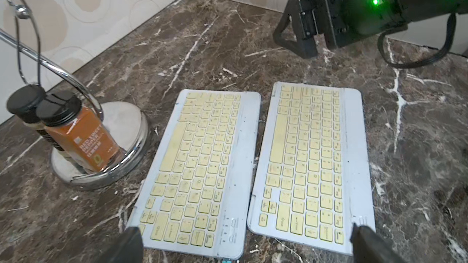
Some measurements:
the keyboard at [188, 216] offset from the gripper tips along pointing direction (mm) ... 159
the keyboard at [188, 216] lateral side vs the fingertips ... left
